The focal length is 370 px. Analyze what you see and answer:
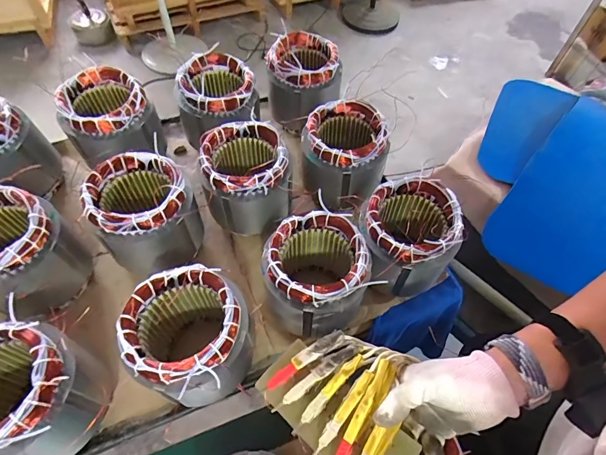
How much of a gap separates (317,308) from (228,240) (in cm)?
27.0

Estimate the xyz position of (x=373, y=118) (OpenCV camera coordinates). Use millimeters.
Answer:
(126, -192, 650)

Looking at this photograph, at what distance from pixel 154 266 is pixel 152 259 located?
0.060 ft

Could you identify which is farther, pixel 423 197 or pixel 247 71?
pixel 247 71

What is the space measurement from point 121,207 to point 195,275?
9.06 inches

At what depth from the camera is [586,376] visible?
0.33m

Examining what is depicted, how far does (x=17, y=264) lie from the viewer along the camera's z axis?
0.50m

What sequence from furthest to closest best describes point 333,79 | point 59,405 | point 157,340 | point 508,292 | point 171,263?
point 333,79 → point 508,292 → point 171,263 → point 157,340 → point 59,405

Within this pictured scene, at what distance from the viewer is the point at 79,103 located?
70.2 cm

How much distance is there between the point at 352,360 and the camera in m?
0.39

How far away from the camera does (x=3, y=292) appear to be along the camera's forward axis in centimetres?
52.0

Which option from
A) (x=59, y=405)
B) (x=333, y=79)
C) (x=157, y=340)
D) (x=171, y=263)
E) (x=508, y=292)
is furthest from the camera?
(x=333, y=79)

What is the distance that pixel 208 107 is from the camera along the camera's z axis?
68.9 centimetres

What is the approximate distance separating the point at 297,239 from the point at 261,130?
21.0 centimetres

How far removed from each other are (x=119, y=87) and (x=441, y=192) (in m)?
0.61

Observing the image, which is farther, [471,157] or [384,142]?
[471,157]

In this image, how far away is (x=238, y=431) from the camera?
23.20 inches

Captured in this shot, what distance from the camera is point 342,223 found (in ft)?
1.73

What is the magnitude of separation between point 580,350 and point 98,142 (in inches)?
29.14

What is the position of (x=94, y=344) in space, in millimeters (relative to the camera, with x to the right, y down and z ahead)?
(-316, 178, 563)

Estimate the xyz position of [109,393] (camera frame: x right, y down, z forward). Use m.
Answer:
(-0.276, 0.237, 0.528)

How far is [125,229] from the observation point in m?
0.53

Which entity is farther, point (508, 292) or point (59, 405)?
point (508, 292)
